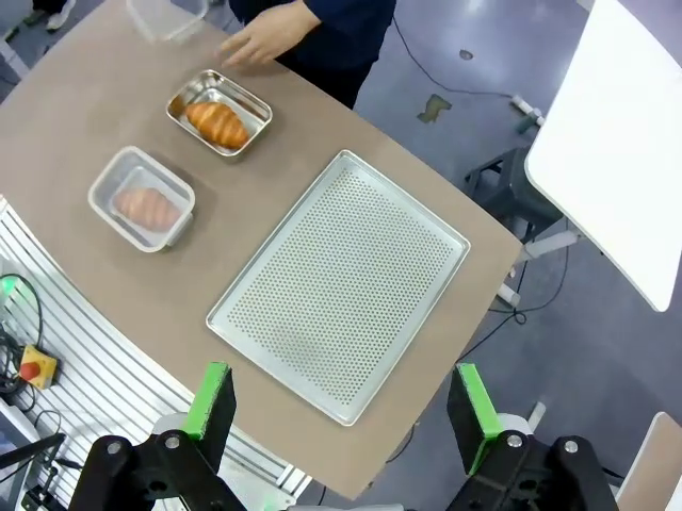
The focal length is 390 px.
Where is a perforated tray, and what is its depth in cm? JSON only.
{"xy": [325, 309], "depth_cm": 65.9}
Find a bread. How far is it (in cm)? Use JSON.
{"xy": [145, 207], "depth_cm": 60.2}
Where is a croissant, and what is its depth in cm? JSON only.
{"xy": [216, 121], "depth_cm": 64.2}
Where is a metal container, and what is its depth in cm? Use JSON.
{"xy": [209, 85], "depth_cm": 68.0}
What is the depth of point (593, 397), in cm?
165.3
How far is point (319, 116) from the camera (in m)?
0.721
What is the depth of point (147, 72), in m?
0.689
